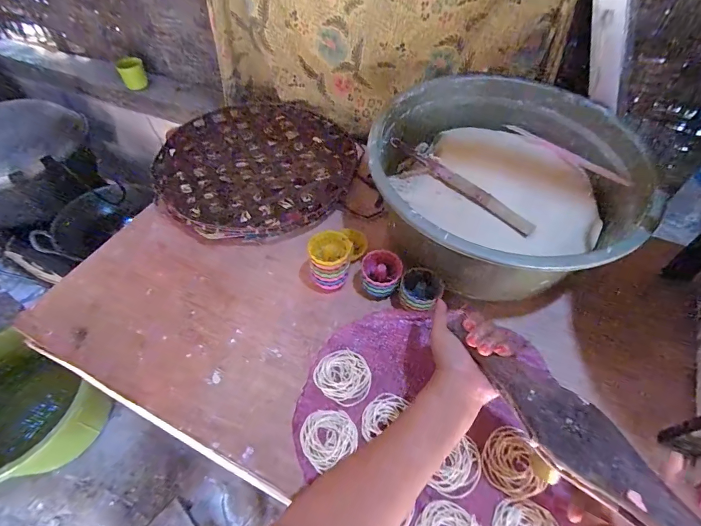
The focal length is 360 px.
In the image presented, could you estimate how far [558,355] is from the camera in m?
0.537

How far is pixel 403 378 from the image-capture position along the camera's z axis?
0.515 m

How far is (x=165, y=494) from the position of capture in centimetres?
122.1

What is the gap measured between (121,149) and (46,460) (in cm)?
107.2

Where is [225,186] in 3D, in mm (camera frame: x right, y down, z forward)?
(-239, -147, 699)

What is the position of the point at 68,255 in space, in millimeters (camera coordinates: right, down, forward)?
(-908, -24, 1174)

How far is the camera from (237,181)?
0.712 meters

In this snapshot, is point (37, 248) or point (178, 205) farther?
point (37, 248)

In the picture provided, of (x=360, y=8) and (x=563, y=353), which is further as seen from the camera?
(x=360, y=8)

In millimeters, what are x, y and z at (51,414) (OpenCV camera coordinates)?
(-1181, 599, 1438)

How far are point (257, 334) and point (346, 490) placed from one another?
0.260 metres

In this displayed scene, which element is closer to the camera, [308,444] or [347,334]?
[308,444]

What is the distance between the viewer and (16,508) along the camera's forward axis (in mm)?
1264

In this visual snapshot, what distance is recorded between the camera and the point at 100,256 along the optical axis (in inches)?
24.54

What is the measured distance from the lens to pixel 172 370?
1.695 ft

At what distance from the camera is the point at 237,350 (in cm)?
53.5

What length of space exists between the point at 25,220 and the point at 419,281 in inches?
53.35

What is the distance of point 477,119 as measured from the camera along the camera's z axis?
0.708 metres

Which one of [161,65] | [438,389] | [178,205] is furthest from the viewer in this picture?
[161,65]

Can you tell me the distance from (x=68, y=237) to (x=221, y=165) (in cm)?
73.6

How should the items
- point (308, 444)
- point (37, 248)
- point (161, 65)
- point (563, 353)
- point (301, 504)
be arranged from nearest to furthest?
point (301, 504)
point (308, 444)
point (563, 353)
point (37, 248)
point (161, 65)

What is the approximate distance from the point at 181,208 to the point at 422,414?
0.540m

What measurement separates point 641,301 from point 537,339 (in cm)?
20.2
